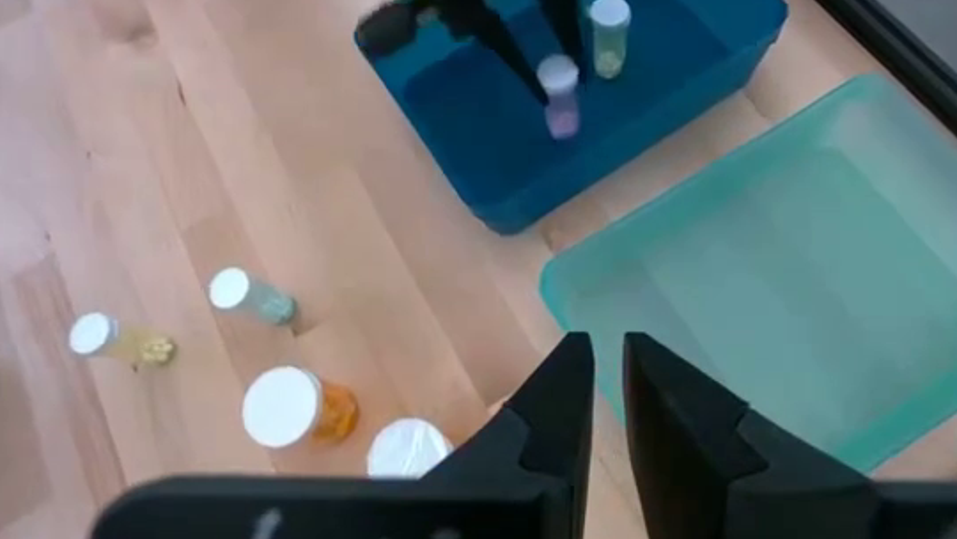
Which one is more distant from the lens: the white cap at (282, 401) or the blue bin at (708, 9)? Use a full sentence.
Given the white cap at (282, 401) and the blue bin at (708, 9), the farther one from the lens is the blue bin.
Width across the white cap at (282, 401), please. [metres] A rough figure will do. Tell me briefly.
Edge to edge, the white cap at (282, 401) spans 0.05m.
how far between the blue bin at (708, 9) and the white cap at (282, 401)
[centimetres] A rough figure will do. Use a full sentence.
In the real scene, the blue bin at (708, 9) and the white cap at (282, 401) are separated by 41cm, point to point.
